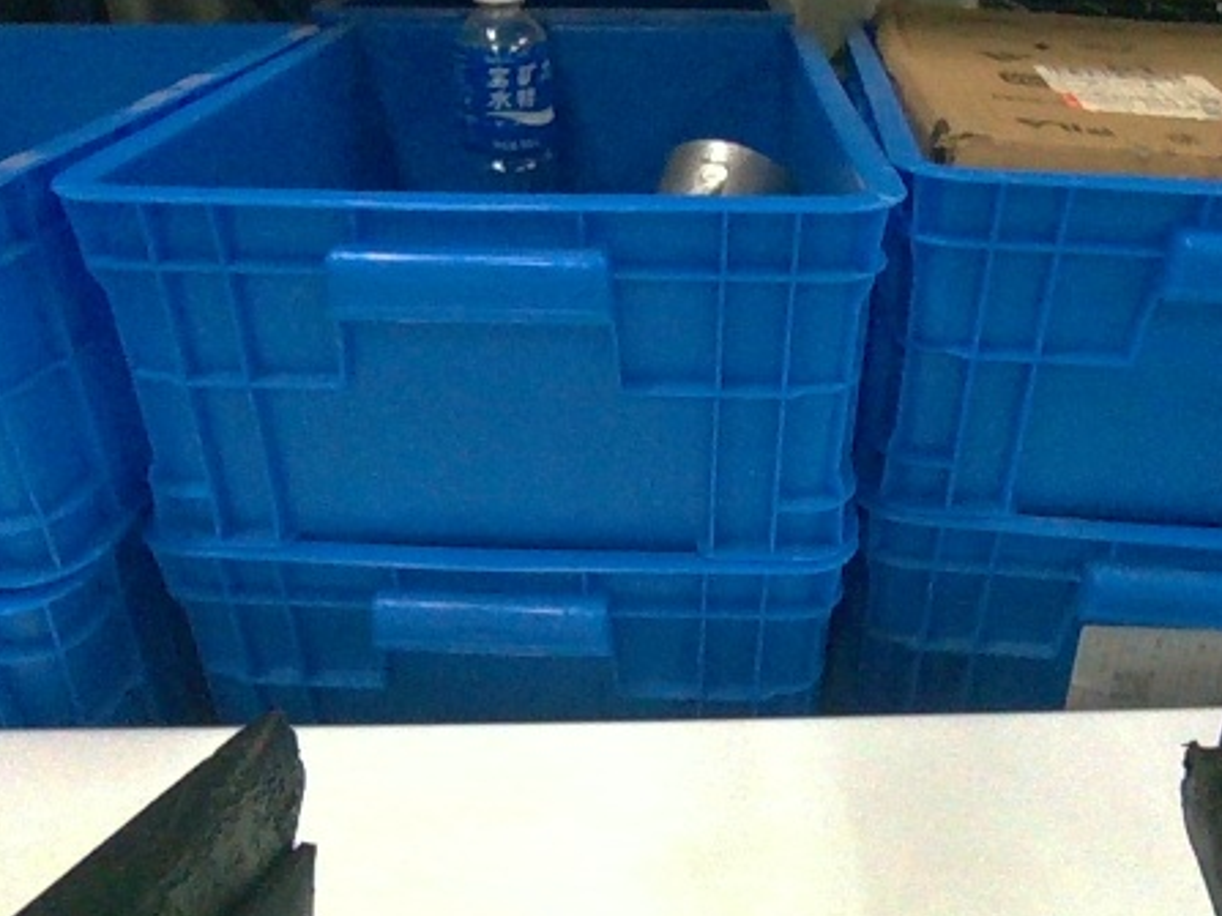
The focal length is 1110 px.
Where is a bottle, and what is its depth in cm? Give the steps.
Pixel: (504, 61)
Edge pixels: (457, 77), (550, 71)
Size in pixels = sqrt((550 - 457)**2 + (77 - 71)**2) = 93 px
True size ~ 5.7 cm
Distance from the camera = focal length * true size / size in pixels = 1110 * 5.7 / 93 = 68.0 cm
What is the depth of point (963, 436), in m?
0.477
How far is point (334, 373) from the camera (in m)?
0.429
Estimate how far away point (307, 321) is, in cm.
41.6
